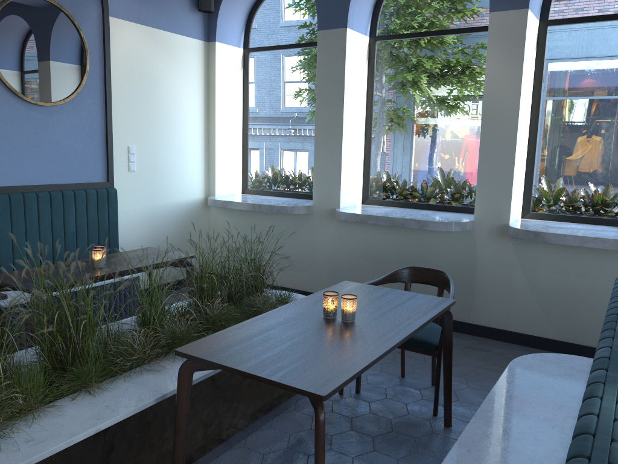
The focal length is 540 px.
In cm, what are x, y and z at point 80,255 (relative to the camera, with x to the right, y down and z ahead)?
(-201, 20, 471)

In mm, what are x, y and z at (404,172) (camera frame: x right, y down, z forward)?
(957, -595, 5356)

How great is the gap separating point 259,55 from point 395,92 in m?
1.76

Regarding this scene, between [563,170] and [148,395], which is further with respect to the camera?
[563,170]

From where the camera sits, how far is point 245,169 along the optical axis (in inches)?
252

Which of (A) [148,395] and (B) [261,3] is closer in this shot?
(A) [148,395]

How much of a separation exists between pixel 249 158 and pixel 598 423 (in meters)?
5.47

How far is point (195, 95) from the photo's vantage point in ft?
19.0

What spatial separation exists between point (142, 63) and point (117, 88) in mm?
391

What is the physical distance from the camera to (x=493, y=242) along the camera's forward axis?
14.7ft

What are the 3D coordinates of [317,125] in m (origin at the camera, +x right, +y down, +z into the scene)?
(0.09, -1.04, 5.25)

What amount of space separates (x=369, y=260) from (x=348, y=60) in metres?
1.90

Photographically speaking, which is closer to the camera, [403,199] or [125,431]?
[125,431]

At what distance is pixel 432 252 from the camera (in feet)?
15.7

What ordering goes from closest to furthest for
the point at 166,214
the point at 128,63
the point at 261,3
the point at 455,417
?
the point at 455,417 < the point at 128,63 < the point at 166,214 < the point at 261,3

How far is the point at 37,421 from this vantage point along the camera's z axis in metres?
2.10

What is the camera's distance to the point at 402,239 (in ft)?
16.1

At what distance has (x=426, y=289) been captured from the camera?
191 inches

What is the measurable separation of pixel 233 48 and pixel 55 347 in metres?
4.55

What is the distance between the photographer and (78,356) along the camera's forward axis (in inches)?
99.1

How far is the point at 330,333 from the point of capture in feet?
7.79

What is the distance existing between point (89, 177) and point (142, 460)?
312 cm

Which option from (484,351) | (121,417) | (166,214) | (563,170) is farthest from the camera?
(166,214)
